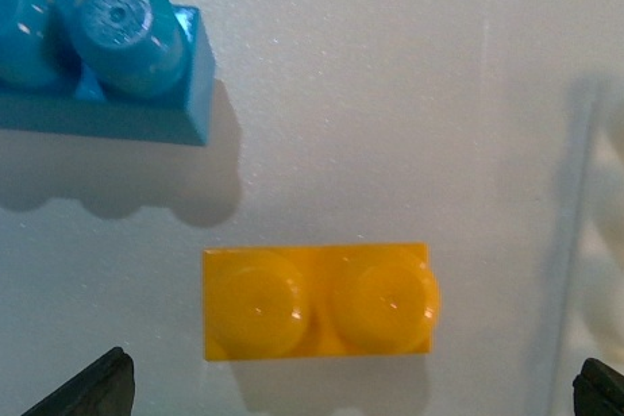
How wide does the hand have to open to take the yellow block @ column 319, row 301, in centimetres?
Looks like 2.9 centimetres.

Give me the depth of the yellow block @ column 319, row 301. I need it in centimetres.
About 14.2 centimetres.

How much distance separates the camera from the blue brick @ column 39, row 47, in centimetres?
Approximately 13.6 centimetres.

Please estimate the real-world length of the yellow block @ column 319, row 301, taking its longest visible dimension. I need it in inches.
I'd guess 2.2 inches.

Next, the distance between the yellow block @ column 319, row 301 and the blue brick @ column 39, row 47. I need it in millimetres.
Best guess: 97 millimetres.

